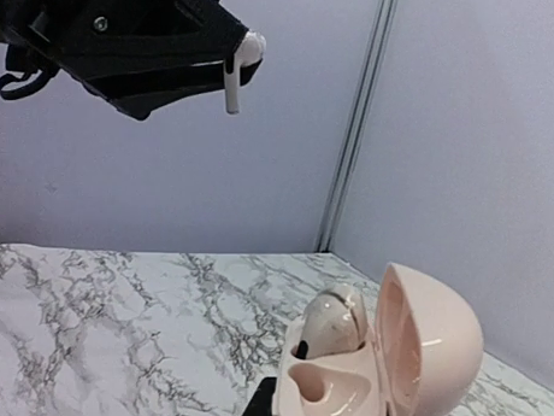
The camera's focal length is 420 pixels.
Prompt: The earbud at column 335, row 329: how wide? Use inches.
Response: 0.5 inches

